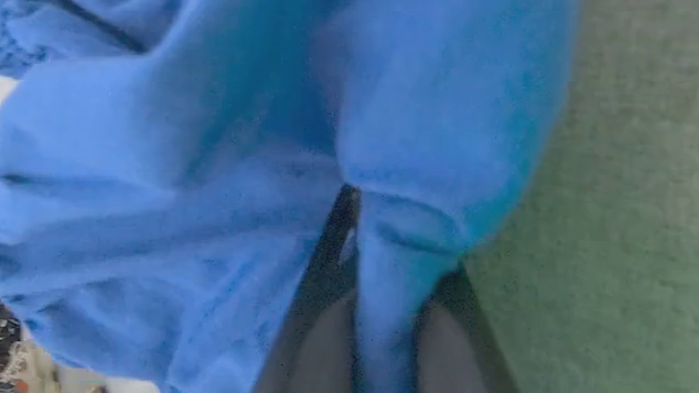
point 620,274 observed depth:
11.0 cm
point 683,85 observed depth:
8.9 cm
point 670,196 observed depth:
9.7 cm
